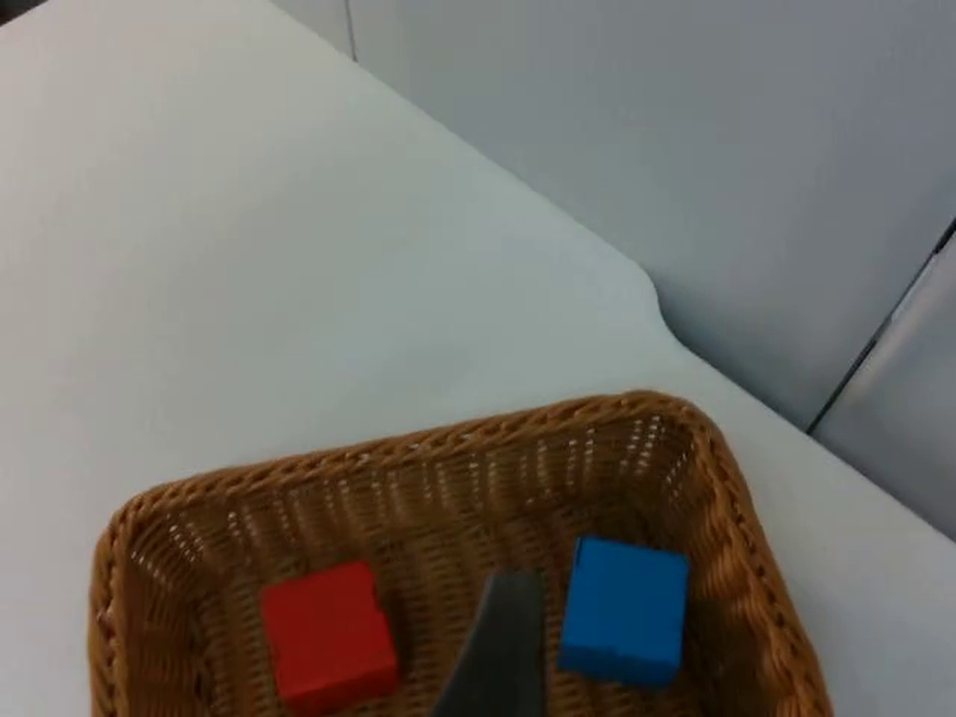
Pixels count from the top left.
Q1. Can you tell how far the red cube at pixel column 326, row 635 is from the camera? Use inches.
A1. 15.3

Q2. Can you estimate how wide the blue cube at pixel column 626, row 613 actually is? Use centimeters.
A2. 5.0

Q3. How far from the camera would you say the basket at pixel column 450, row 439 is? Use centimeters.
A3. 43.1

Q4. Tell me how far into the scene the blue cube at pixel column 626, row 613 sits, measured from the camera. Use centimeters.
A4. 39.3

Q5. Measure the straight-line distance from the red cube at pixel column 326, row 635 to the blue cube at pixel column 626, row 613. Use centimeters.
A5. 12.9

